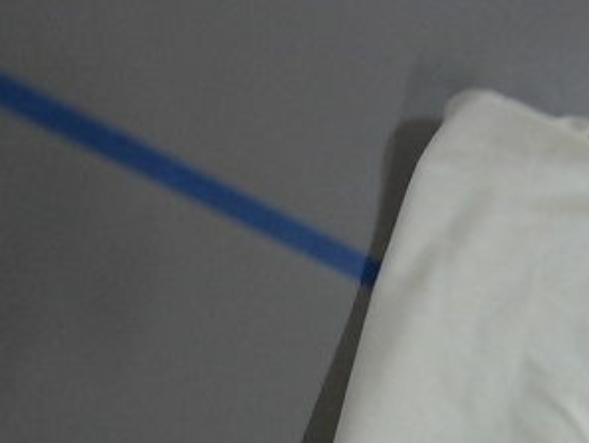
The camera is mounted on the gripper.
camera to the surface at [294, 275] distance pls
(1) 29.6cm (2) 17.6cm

(1)

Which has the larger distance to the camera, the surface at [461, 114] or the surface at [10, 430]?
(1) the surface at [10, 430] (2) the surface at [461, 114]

(2)

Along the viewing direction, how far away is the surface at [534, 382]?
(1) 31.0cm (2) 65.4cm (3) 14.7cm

(1)

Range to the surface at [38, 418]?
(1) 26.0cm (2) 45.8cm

(1)

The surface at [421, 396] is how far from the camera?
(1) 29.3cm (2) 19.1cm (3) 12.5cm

(1)

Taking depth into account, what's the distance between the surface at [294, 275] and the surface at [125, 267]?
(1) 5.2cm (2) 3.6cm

(1)

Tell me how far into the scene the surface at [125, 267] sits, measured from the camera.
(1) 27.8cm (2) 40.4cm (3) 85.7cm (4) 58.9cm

(1)

